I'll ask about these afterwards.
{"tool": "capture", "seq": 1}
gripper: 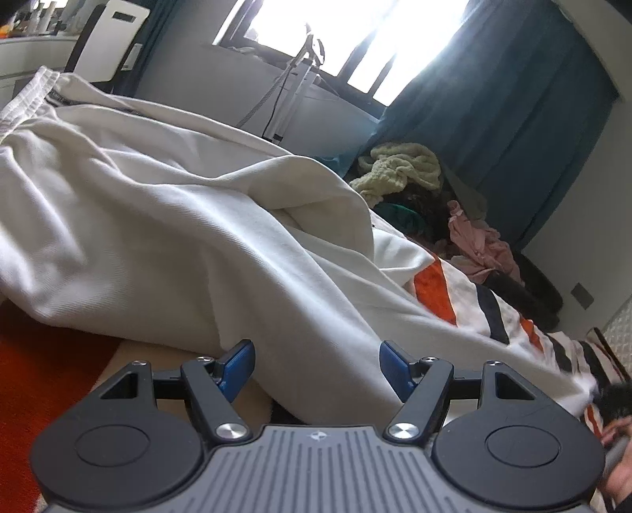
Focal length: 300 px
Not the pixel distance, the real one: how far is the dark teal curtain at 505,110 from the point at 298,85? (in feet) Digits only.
4.1
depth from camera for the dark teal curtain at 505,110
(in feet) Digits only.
4.4
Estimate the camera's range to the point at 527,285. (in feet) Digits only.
5.1
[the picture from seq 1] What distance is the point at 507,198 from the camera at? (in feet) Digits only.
5.4
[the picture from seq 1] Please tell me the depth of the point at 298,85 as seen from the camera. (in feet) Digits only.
4.2
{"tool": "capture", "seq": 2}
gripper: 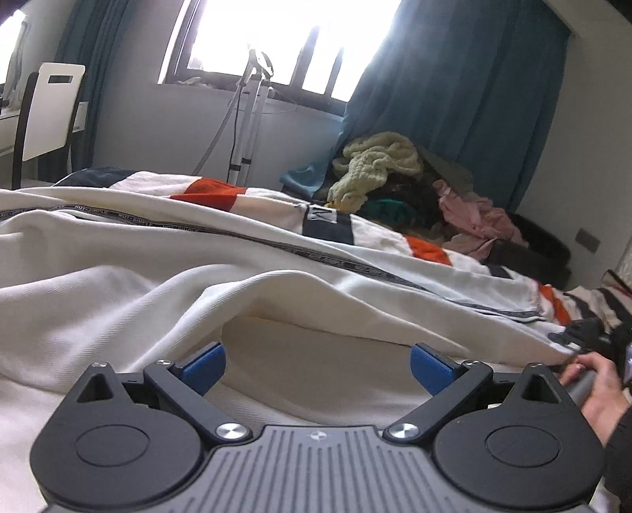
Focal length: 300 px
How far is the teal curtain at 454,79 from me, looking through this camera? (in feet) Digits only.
4.3
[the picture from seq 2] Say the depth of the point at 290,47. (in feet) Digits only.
4.5
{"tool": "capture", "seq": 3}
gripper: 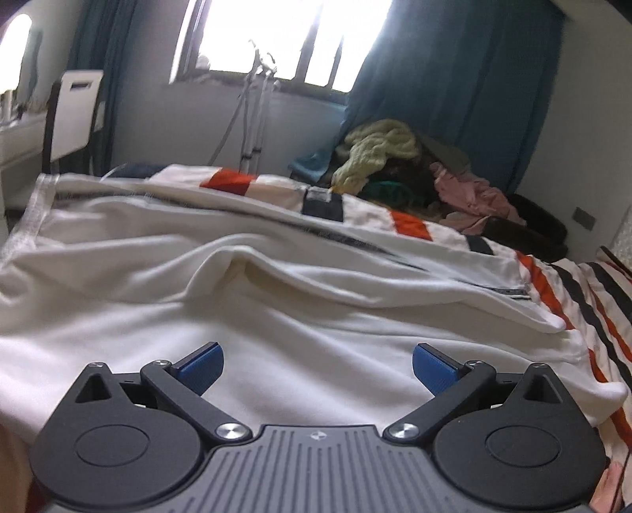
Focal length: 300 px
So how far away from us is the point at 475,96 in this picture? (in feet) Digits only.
4.8
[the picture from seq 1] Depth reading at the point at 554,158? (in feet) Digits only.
4.7
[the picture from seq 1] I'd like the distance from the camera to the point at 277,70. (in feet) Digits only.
4.5
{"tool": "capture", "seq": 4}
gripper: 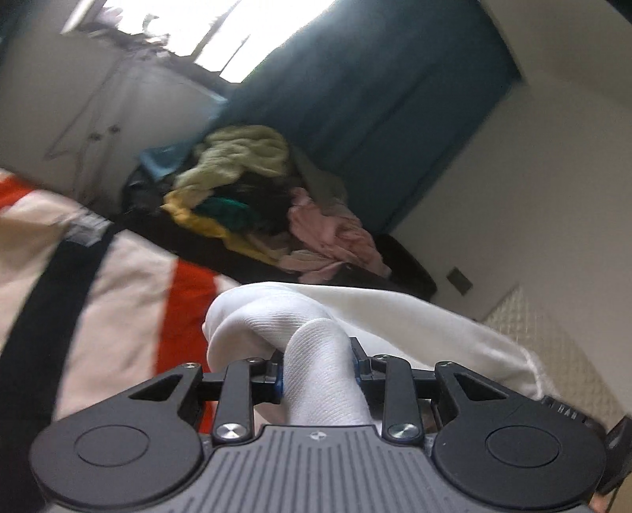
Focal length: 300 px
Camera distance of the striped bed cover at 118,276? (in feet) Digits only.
1.4
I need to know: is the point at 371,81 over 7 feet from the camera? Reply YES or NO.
NO
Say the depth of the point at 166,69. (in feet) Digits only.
3.5
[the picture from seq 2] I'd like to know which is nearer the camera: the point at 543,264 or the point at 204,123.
point at 543,264
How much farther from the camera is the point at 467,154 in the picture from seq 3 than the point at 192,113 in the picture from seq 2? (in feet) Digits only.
1.1
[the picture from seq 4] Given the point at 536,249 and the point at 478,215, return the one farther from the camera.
point at 478,215
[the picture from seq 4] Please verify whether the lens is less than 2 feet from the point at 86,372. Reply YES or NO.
YES
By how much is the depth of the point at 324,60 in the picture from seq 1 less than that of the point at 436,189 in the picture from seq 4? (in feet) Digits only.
1.7
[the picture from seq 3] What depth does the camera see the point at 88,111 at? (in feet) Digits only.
2.9
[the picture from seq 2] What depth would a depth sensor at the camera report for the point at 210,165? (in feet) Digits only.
4.9
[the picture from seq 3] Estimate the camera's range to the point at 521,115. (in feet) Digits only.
4.9
